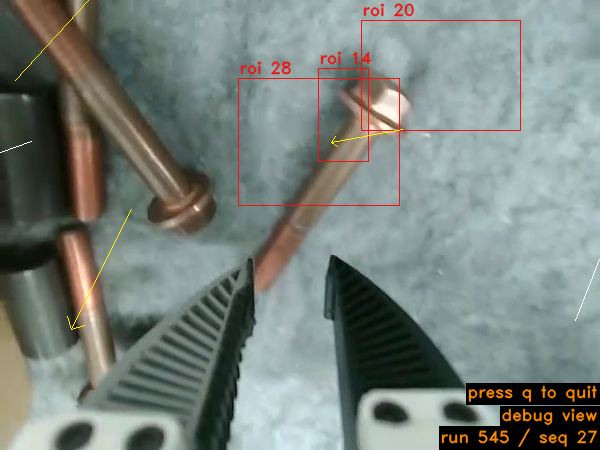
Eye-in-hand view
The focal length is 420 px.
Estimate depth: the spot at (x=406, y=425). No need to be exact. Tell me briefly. Maybe 0.07 meters.
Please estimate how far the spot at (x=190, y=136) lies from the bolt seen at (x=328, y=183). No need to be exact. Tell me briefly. I get 0.04 meters.
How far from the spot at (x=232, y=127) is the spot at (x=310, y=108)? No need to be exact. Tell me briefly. Close to 0.02 meters.
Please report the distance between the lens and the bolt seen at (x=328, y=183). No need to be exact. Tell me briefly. Its depth is about 0.12 meters.
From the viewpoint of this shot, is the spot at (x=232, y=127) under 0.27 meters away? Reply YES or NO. YES
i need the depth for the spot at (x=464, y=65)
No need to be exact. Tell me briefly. About 0.12 meters from the camera.
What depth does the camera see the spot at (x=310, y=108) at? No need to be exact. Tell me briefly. Roughly 0.12 meters from the viewpoint.
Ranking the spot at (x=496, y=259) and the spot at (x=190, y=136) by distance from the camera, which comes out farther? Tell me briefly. The spot at (x=496, y=259), I'd say.
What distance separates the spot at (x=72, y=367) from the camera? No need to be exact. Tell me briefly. Depth: 0.16 meters.
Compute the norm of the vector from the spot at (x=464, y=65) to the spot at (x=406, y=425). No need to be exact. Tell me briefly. Best guess: 0.09 meters.
